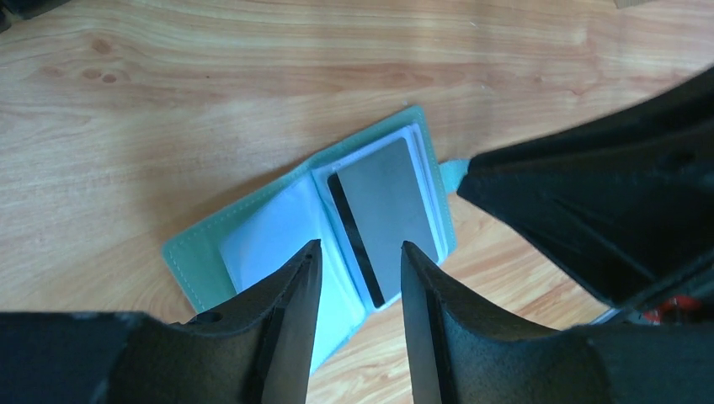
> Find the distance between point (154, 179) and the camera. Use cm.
15.1 centimeters from the camera.
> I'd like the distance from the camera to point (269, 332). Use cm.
I'd say 6.6 centimeters.
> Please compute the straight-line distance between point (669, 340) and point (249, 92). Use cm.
About 16.8 centimeters, straight-line.
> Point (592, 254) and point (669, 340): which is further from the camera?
That would be point (592, 254).
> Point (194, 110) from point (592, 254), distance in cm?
Looks like 17.7 centimeters.
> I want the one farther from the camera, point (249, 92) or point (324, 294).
Farther: point (324, 294)
